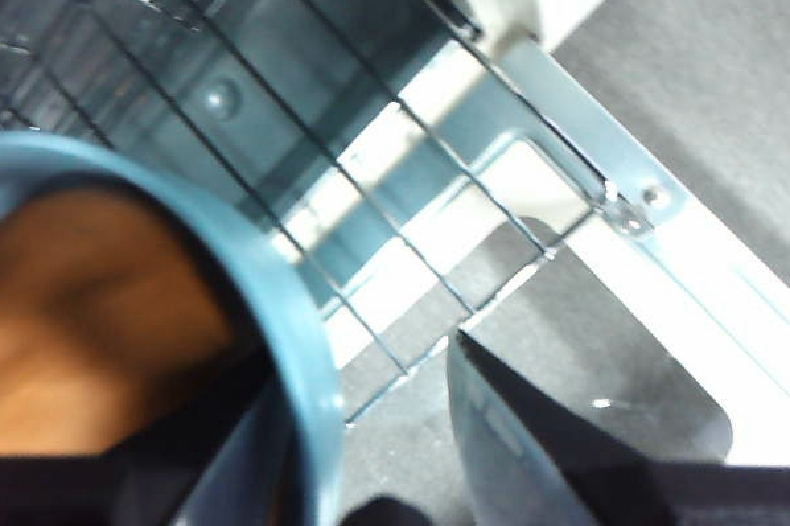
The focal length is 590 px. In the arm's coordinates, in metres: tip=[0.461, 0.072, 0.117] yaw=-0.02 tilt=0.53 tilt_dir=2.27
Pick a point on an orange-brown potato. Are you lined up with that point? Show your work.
Orange-brown potato: at (78, 324)
Where the gripper would land: (377, 343)
Offset right in the picture ≈ -0.046 m
Offset up in the picture ≈ 0.006 m
Picture right, in the arm's axes = (cos(yaw), sin(yaw)) = (cos(-0.02), sin(-0.02)) = (1.000, -0.020)
Picture up, in the arm's axes = (-sin(yaw), cos(yaw)) = (0.020, 1.000)
Move = offset right × picture right + offset up × picture up = -0.046 × (1.000, -0.020) + 0.006 × (0.020, 1.000) = (-0.046, 0.007) m
New position = tip + move = (0.461, 0.072) + (-0.046, 0.007) = (0.415, 0.079) m
Length of the move = √((-0.046)² + 0.007²) = 0.047 m
Lined up (within 0.02 m)? 0.047 ≥ 0.02, so no
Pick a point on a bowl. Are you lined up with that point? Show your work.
Bowl: at (282, 311)
Where the gripper would land: (377, 343)
Offset right in the picture ≈ -0.003 m
Offset up in the picture ≈ 0.011 m
Picture right, in the arm's axes = (cos(yaw), sin(yaw)) = (cos(-0.02), sin(-0.02)) = (1.000, -0.020)
Picture up, in the arm's axes = (-sin(yaw), cos(yaw)) = (0.020, 1.000)
Move = offset right × picture right + offset up × picture up = -0.003 × (1.000, -0.020) + 0.011 × (0.020, 1.000) = (-0.003, 0.011) m
New position = tip + move = (0.461, 0.072) + (-0.003, 0.011) = (0.458, 0.083) m
Length of the move = √((-0.003)² + 0.011²) = 0.011 m
Lined up (within 0.02 m)? 0.011 < 0.02, so yes
